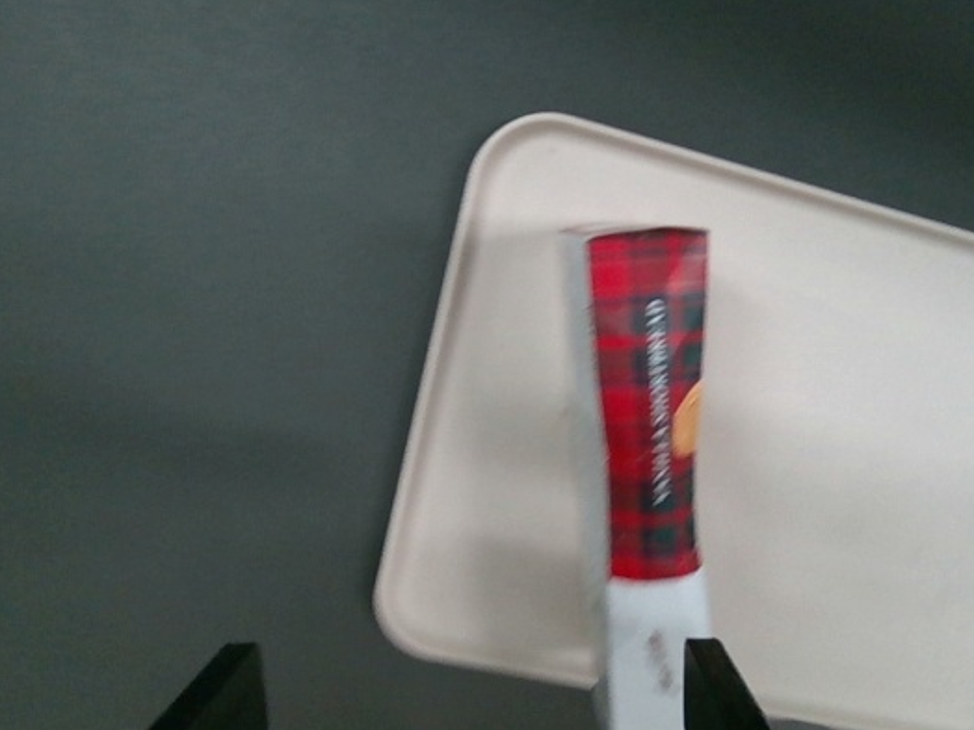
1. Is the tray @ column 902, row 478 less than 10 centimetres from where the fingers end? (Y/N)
N
